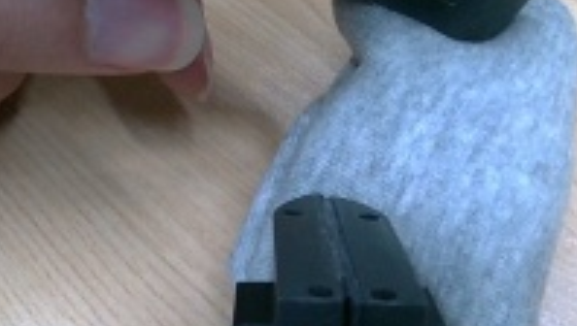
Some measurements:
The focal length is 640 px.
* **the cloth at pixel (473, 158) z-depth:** 103 mm
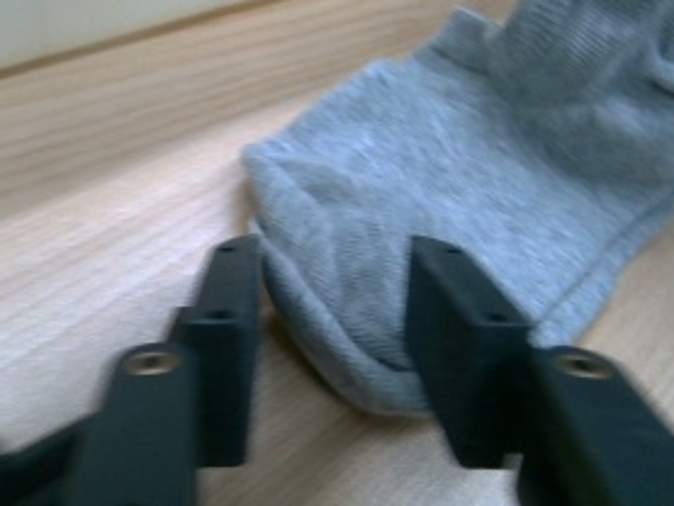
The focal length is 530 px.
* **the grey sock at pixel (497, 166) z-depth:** 143 mm
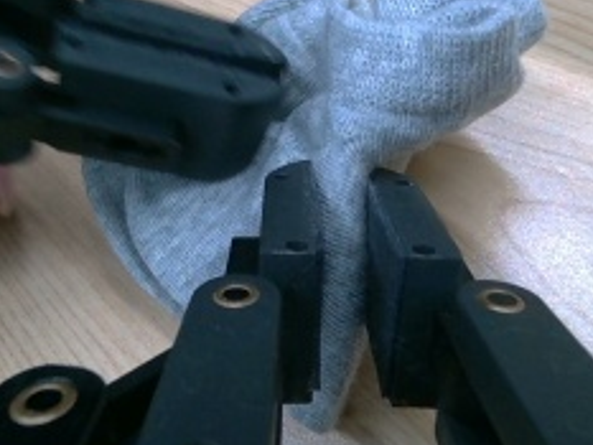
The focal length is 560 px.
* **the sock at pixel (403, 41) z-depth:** 80 mm
